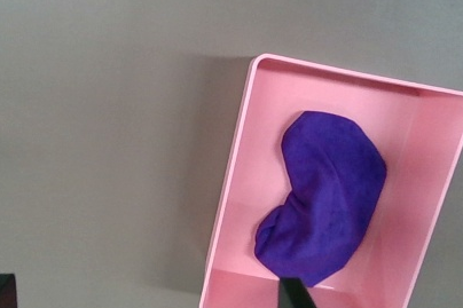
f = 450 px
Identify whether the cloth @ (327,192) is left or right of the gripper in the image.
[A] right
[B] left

A

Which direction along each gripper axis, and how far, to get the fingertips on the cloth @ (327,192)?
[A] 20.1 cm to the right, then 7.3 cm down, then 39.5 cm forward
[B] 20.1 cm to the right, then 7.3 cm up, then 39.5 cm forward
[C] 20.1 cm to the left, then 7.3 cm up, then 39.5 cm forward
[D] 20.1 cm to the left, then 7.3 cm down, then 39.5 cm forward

A

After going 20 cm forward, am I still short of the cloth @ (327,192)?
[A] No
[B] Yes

B

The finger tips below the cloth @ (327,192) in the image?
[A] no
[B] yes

B

